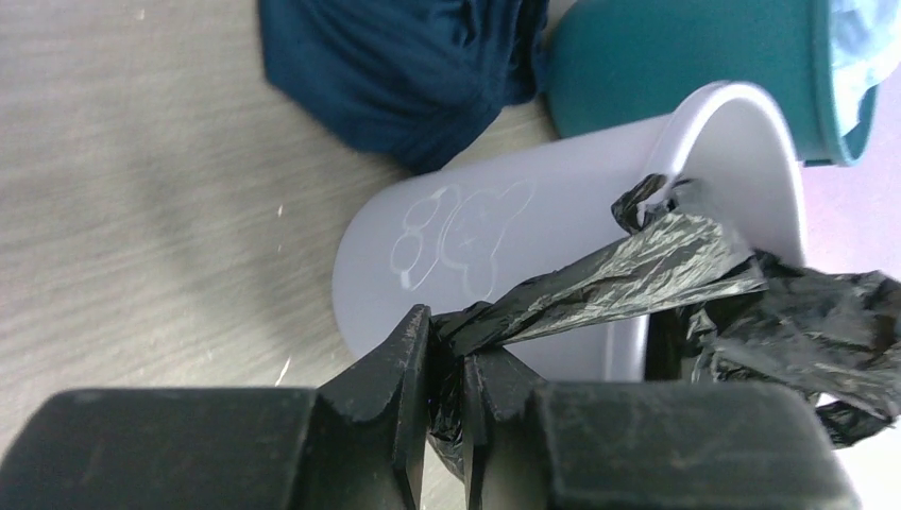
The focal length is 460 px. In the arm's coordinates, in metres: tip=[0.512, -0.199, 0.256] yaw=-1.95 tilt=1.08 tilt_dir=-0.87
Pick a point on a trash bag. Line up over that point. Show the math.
Trash bag: pixel (680, 259)
Where the gripper would land: (442, 312)
Error right in the picture ≈ 0.049 m
Error up in the picture ≈ 0.017 m
Picture right, in the arm's axes = (cos(yaw), sin(yaw)) = (cos(-1.95), sin(-1.95)) = (-0.370, -0.929)
Picture up, in the arm's axes = (-sin(yaw), cos(yaw)) = (0.929, -0.370)
Move = error right × picture right + error up × picture up = 0.049 × (-0.370, -0.929) + 0.017 × (0.929, -0.370) = (-0.002, -0.052) m
New position = tip + move = (0.512, -0.199) + (-0.002, -0.052) = (0.510, -0.251) m
Length of the move = √((-0.002)² + (-0.052)²) = 0.052 m
Already lined up (within 0.02 m)? 0.052 ≥ 0.02, so no
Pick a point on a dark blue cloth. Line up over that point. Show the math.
Dark blue cloth: pixel (405, 69)
Where the gripper would land: (442, 312)
Error right in the picture ≈ 0.101 m, after correcting for the viewing angle (in raw pixels, the point is left of the landing spot)
Error up in the picture ≈ 0.161 m
Picture right, in the arm's axes = (cos(yaw), sin(yaw)) = (cos(-1.95), sin(-1.95)) = (-0.370, -0.929)
Picture up, in the arm's axes = (-sin(yaw), cos(yaw)) = (0.929, -0.370)
Move = error right × picture right + error up × picture up = 0.101 × (-0.370, -0.929) + 0.161 × (0.929, -0.370) = (0.112, -0.153) m
New position = tip + move = (0.512, -0.199) + (0.112, -0.153) = (0.624, -0.352) m
Length of the move = √(0.112² + (-0.153)²) = 0.190 m
Already lined up (within 0.02 m)? 0.190 ≥ 0.02, so no
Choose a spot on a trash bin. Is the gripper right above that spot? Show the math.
Trash bin: pixel (474, 227)
Where the gripper would land: (442, 312)
Error right in the picture ≈ 0.081 m
Error up in the picture ≈ 0.037 m
Picture right, in the arm's axes = (cos(yaw), sin(yaw)) = (cos(-1.95), sin(-1.95)) = (-0.370, -0.929)
Picture up, in the arm's axes = (-sin(yaw), cos(yaw)) = (0.929, -0.370)
Move = error right × picture right + error up × picture up = 0.081 × (-0.370, -0.929) + 0.037 × (0.929, -0.370) = (0.004, -0.089) m
New position = tip + move = (0.512, -0.199) + (0.004, -0.089) = (0.516, -0.288) m
Length of the move = √(0.004² + (-0.089)²) = 0.089 m
Lined up (within 0.02 m)? 0.089 ≥ 0.02, so no
